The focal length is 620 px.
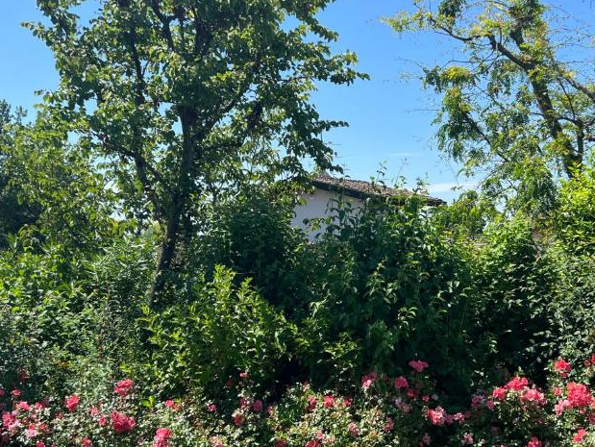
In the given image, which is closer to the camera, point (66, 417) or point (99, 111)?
point (66, 417)

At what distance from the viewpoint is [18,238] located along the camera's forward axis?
8.96 m

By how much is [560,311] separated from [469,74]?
887cm

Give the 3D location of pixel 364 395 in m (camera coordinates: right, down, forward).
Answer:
(0.62, 1.60, 5.59)

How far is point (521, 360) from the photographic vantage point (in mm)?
6146

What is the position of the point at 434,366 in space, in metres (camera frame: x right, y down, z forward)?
(1.36, 1.42, 5.91)

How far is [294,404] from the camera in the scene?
18.7ft

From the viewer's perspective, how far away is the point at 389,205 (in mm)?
6897

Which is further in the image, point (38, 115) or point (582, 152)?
point (582, 152)

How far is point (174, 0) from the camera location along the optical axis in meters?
8.57

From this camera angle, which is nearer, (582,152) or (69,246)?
(69,246)

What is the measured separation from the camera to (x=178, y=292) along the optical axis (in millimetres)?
6779

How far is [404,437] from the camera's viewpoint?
5.21 meters

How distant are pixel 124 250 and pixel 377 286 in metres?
3.44

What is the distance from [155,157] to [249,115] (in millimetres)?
1401

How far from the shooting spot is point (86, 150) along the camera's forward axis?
8.78m

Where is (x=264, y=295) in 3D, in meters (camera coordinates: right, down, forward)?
(-0.35, 0.80, 6.85)

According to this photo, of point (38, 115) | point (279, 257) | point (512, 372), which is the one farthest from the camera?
point (38, 115)

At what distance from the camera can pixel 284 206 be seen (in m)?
8.14

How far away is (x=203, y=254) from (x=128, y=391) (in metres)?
1.88

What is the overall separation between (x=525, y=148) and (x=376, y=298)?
8.45 metres

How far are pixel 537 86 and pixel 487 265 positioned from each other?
8281 mm

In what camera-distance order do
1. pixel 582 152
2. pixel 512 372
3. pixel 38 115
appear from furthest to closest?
pixel 582 152, pixel 38 115, pixel 512 372
